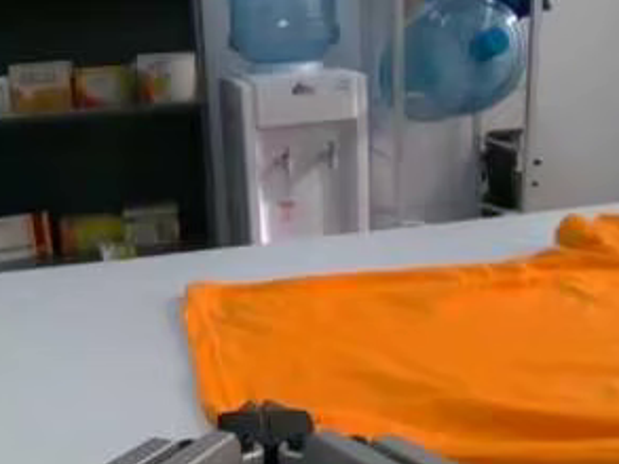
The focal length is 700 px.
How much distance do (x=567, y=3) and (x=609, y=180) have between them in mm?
584

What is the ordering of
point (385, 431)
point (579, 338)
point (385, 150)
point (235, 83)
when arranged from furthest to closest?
1. point (385, 150)
2. point (235, 83)
3. point (579, 338)
4. point (385, 431)

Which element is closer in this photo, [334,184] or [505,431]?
[505,431]

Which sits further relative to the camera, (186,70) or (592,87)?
(592,87)

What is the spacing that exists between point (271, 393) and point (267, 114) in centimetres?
121.3

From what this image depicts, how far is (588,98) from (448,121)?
457 mm

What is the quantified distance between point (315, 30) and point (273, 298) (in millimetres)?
1216

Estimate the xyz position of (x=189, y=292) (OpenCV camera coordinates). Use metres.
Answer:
(-0.099, 0.049, 0.559)

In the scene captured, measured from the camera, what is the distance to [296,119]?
5.225ft

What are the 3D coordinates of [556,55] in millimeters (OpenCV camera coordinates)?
(723, -520, 2166)

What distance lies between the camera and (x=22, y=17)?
1726 millimetres

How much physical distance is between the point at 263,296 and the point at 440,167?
1668 mm

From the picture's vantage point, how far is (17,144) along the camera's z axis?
5.848 feet

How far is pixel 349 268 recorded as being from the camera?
62.0cm

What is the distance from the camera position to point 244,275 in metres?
0.618

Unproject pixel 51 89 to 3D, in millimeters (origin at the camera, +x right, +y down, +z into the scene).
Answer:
(-650, -359, 1693)

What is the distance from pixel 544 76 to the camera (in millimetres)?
2175

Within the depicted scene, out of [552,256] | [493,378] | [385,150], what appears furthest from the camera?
[385,150]

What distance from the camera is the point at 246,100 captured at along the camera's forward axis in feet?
5.093

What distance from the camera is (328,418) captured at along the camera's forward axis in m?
0.386

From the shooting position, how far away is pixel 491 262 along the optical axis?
2.046 feet

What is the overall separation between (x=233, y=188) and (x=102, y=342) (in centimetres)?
125.7

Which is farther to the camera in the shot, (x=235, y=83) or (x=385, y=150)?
(x=385, y=150)
